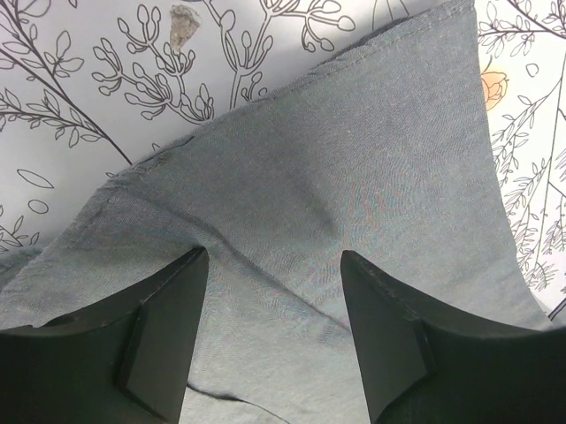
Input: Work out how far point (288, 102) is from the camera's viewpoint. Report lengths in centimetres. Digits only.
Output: 11.7
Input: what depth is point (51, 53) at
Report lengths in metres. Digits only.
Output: 0.098
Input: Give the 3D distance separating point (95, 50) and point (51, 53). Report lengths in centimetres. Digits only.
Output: 1.2
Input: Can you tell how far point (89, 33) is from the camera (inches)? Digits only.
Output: 3.8
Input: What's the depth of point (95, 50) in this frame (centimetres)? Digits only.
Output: 10.0
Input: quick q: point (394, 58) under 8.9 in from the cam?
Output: Yep
